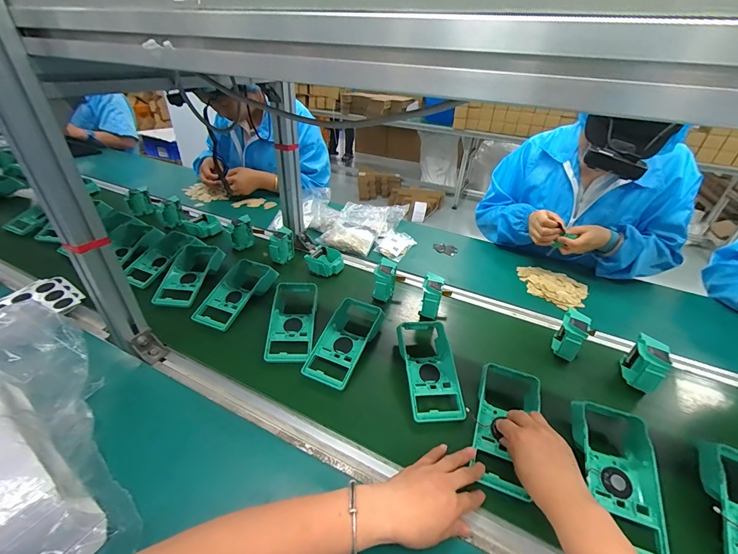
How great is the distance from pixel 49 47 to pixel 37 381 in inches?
17.86

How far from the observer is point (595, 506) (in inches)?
12.73

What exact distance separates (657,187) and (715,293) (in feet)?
1.03

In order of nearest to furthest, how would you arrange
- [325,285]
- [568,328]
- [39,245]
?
1. [568,328]
2. [325,285]
3. [39,245]

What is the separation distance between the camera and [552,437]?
0.38 meters

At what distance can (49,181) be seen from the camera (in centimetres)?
33.4

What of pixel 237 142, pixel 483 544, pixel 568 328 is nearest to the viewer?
pixel 483 544

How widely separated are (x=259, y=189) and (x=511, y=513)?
1123mm

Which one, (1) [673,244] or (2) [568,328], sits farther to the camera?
(1) [673,244]

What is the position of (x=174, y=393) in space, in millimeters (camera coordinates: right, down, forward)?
(-304, 181, 515)

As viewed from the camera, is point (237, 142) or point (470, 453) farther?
point (237, 142)

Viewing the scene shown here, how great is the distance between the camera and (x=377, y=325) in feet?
1.99

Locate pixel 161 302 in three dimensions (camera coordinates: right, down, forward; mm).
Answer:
(-430, 54, 686)

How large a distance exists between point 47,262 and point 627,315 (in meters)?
1.54

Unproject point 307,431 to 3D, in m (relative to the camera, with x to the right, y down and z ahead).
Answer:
(-0.088, 0.221, 0.473)

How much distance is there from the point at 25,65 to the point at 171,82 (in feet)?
0.61

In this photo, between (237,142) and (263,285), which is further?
(237,142)

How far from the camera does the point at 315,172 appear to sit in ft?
3.90

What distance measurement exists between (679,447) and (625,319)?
422mm

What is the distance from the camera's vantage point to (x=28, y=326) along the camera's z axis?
18.62 inches

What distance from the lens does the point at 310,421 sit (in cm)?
48.8

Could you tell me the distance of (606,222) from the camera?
0.82 m

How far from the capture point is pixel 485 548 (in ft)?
1.20
